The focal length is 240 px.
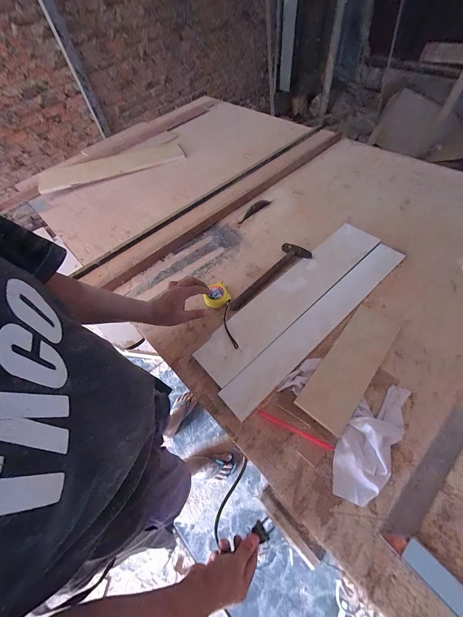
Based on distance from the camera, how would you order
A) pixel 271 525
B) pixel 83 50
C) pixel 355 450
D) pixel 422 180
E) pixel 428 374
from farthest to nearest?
pixel 83 50, pixel 271 525, pixel 422 180, pixel 428 374, pixel 355 450

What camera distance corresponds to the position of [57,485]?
180mm

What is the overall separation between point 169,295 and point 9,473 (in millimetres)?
417

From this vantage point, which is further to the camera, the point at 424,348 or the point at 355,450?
the point at 424,348

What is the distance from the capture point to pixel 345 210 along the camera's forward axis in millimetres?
905

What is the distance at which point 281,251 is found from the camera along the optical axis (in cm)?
75.0

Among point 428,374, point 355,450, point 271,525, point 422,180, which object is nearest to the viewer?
point 355,450

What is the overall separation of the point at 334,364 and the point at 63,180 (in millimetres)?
1608

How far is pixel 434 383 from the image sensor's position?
51.9cm

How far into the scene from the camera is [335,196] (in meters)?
0.965

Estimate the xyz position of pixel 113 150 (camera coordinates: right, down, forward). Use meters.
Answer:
(-0.602, -0.807, 1.235)

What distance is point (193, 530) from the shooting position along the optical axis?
1020 mm

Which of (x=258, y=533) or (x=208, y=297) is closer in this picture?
(x=258, y=533)

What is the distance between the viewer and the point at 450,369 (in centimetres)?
53.3

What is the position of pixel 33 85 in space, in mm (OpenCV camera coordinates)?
(-1322, -1494, 1617)

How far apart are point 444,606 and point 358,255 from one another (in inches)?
27.06

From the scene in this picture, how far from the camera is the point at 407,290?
0.644 metres

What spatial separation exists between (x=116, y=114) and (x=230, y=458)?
2647 mm

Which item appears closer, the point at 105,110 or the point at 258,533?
the point at 258,533

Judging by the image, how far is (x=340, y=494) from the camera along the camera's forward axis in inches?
16.78

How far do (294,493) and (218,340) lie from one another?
13.21 inches

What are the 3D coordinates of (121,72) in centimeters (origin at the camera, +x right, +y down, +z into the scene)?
(-86.7, -186.7, 190.7)

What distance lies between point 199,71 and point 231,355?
2.694m
